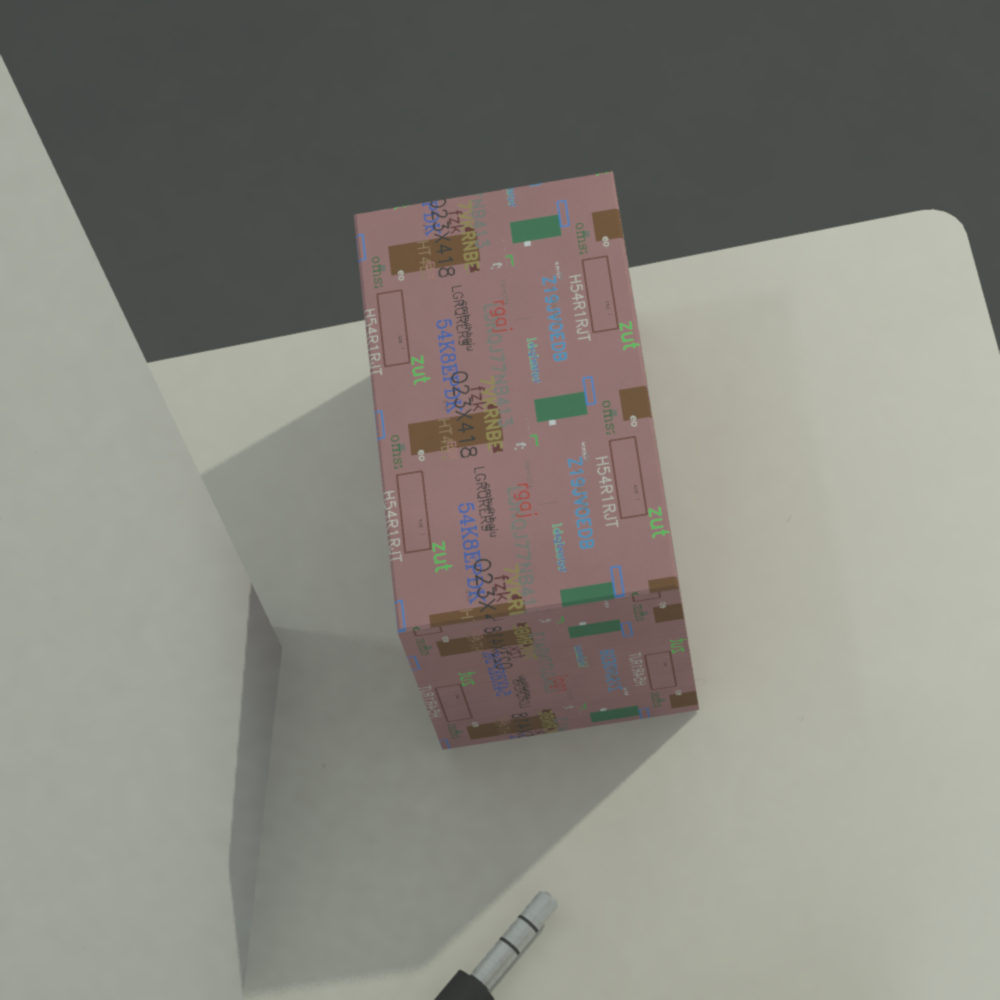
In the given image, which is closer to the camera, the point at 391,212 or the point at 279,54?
the point at 391,212

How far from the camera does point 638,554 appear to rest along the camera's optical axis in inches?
27.29

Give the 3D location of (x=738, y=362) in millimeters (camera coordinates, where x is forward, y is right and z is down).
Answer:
(803, 68, -39)

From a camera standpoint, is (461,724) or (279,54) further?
(279,54)

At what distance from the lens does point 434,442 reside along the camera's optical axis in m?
0.715

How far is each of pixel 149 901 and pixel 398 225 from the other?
0.659 feet

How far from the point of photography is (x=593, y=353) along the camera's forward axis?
2.365 ft

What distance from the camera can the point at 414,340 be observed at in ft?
2.394

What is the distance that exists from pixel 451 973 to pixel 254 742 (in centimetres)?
8.0

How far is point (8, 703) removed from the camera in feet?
1.784

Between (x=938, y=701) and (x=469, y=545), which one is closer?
(x=469, y=545)

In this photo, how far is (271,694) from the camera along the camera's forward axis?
0.767 meters

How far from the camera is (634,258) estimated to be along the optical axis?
1.889m

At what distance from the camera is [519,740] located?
2.488 feet

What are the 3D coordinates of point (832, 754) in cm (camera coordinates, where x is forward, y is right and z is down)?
(74.5, 8.8, 6.7)

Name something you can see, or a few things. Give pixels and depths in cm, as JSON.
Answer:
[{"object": "plug", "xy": [501, 953], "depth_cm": 72.2}]

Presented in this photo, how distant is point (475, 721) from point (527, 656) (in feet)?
0.130

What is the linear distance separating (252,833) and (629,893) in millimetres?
101
